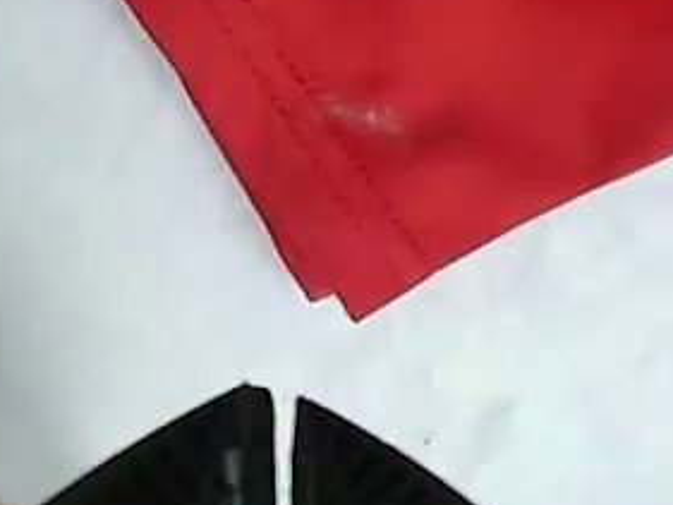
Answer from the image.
Range to the spot at pixel <197, 388>?
(a) 22.2 centimeters
(b) 10.5 centimeters
(c) 47.0 centimeters
a
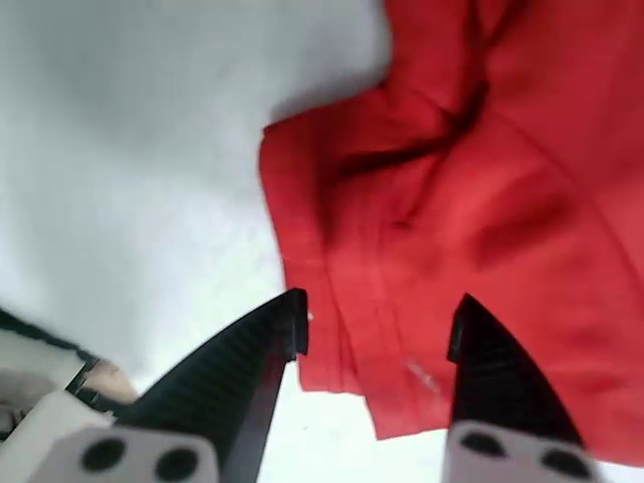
Range to the spot at pixel <38, 137>?
(a) 72.9 centimeters
(b) 14.9 centimeters
(c) 43.0 centimeters
(d) 25.3 centimeters
b
